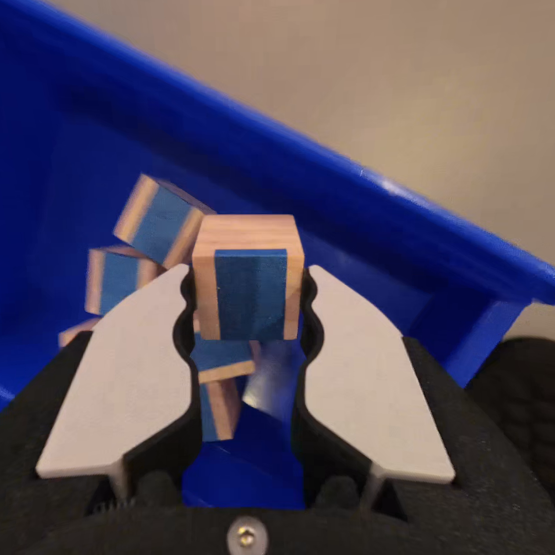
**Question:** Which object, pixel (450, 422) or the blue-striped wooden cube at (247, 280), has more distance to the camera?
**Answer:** blue-striped wooden cube at (247, 280)

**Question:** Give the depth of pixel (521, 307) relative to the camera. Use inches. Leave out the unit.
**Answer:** 7.2

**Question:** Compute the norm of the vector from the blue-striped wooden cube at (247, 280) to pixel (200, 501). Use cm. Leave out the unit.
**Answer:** 16.7

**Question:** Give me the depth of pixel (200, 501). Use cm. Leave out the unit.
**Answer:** 21.2

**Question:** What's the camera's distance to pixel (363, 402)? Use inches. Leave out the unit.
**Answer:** 3.0

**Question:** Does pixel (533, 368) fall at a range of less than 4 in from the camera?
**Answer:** No

